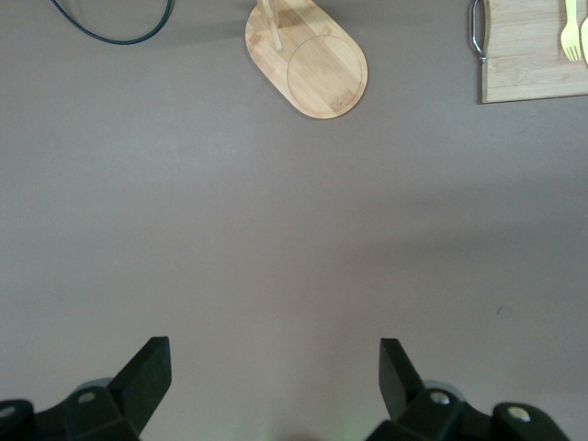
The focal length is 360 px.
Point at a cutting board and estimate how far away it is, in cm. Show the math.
Pixel: (319, 69)
Edge pixels: (275, 86), (337, 24)
Size in the image = √((337 - 275)² + (86 - 24)²) = 88 px
Physical size ≈ 13.6 cm
Depth = focal length × physical size / size in the image = 360 × 13.6 / 88 = 55.6 cm
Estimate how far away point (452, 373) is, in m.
0.655
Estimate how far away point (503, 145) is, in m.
0.586
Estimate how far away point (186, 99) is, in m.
0.591
